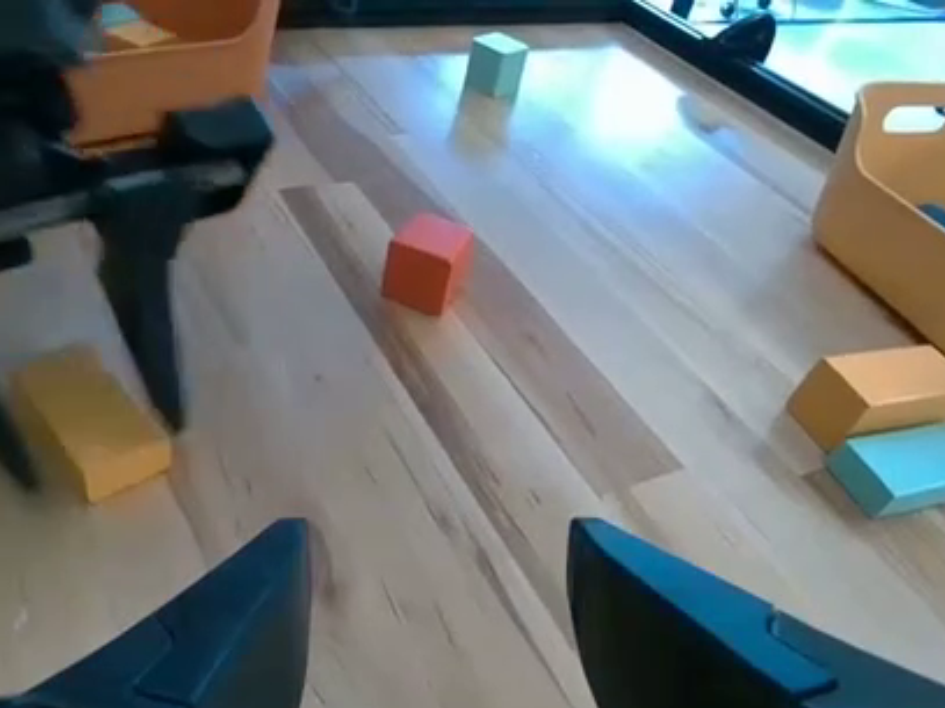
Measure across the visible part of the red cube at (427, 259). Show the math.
Real span ≈ 4.2 cm
Endpoints: (412, 308), (442, 217)
Span in pixels = √((442 − 412)² + (308 − 217)²) = 96 px
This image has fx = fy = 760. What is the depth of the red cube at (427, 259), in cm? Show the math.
Distance from the camera = focal length × real span ÷ span in pixels = 760 × 4.2 ÷ 96 = 33.2 cm
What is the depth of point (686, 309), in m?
0.369
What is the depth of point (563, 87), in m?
0.551
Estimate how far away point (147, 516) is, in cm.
24.3
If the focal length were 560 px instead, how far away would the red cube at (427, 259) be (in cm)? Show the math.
Distance from the camera = focal length × real span ÷ span in pixels = 560 × 4.2 ÷ 96 = 24.5 cm
